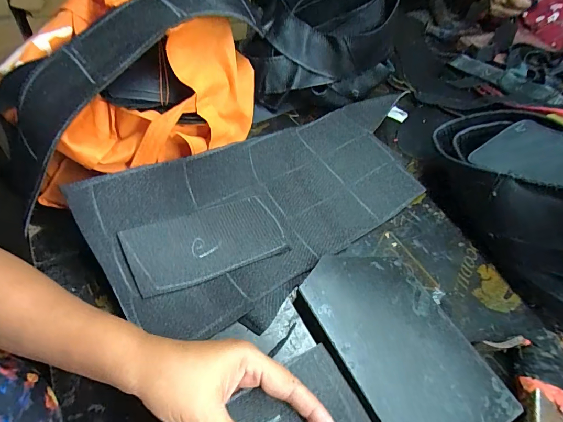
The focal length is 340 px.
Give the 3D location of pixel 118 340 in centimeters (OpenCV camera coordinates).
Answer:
(-12.2, 9.6, 24.3)

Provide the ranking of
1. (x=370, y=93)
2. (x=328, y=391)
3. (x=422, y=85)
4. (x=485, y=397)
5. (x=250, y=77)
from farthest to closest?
(x=422, y=85) → (x=370, y=93) → (x=250, y=77) → (x=485, y=397) → (x=328, y=391)

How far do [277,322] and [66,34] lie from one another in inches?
15.47

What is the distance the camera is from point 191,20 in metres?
0.33

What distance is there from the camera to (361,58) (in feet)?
1.72

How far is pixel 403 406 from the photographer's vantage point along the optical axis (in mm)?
321

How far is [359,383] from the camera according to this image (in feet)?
1.07

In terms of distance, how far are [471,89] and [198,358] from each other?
63.6 cm

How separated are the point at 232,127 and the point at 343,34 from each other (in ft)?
0.74

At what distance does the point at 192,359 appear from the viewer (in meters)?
0.24

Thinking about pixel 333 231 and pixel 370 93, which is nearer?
pixel 333 231

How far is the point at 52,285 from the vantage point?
275mm

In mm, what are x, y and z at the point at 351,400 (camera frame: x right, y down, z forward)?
(54, 148, 271)

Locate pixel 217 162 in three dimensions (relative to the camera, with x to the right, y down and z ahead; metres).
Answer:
(-0.079, -0.060, 0.406)

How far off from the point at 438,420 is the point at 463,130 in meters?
0.36

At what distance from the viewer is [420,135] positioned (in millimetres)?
582

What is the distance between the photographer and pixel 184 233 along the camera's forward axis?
14.95 inches

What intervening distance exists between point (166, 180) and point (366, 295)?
256 mm

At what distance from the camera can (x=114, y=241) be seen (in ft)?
1.11

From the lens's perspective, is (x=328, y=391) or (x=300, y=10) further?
(x=300, y=10)

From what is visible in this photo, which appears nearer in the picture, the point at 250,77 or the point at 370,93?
the point at 250,77

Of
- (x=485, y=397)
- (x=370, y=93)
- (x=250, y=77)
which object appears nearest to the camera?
(x=485, y=397)

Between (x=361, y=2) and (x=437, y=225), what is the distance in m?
0.33
